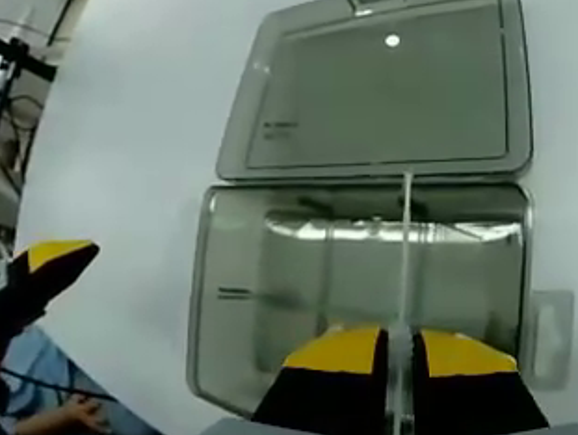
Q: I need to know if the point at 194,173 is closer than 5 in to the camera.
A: No
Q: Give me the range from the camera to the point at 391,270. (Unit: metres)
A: 0.187
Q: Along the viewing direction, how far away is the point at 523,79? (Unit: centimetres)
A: 13.0
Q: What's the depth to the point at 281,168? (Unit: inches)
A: 8.0
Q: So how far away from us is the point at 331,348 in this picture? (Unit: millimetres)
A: 103
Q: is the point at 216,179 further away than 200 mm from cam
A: Yes
